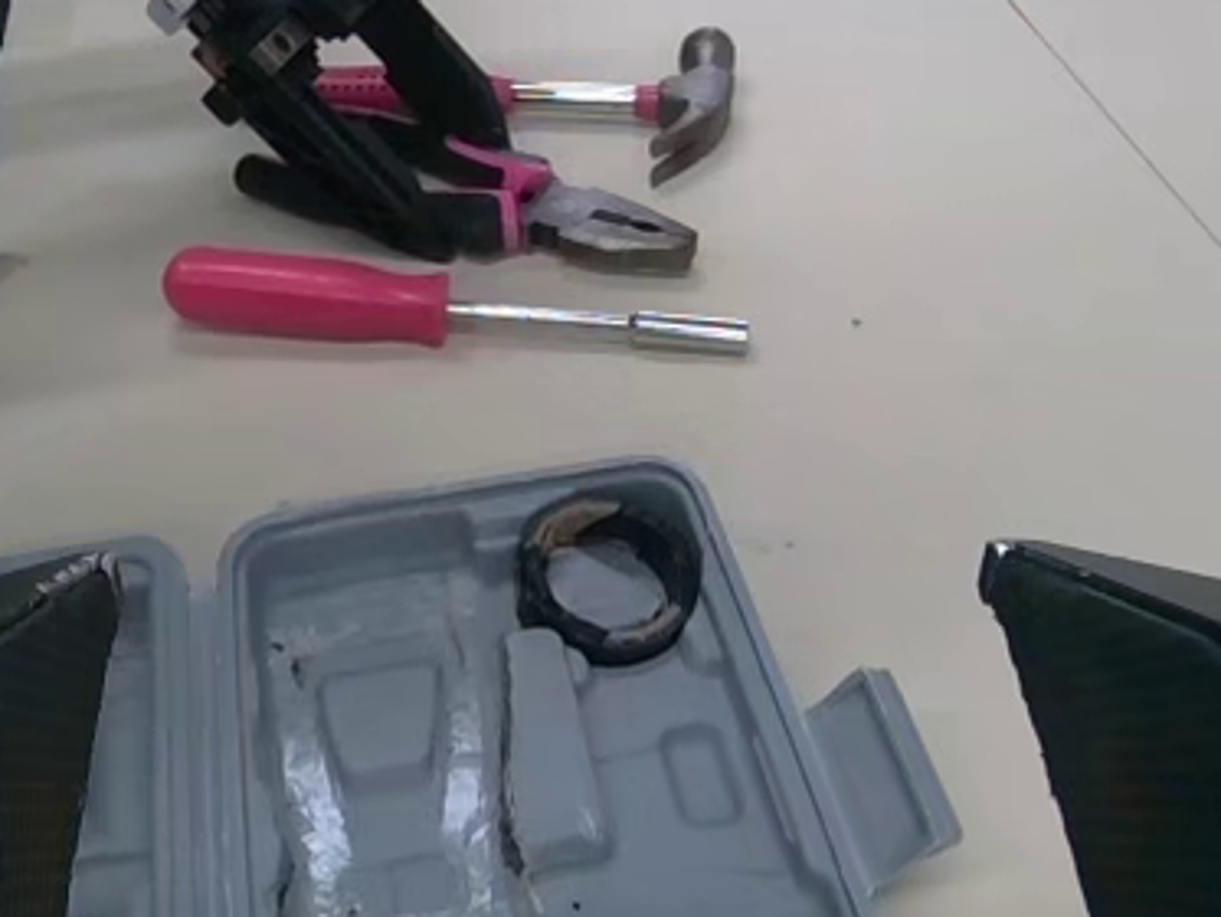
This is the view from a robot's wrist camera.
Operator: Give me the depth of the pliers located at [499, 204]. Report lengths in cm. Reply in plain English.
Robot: Measured from the camera, the pliers located at [499, 204] is 41.3cm away.
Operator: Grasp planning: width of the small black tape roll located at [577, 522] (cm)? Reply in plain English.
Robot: Side to side, the width of the small black tape roll located at [577, 522] is about 4.5cm.
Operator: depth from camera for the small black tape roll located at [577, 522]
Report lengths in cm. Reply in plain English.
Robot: The small black tape roll located at [577, 522] is at a depth of 32.5cm.
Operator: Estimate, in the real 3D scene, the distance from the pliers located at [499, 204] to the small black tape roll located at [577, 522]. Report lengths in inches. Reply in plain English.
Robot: The 3D distance between the pliers located at [499, 204] and the small black tape roll located at [577, 522] comes to 5.2in.
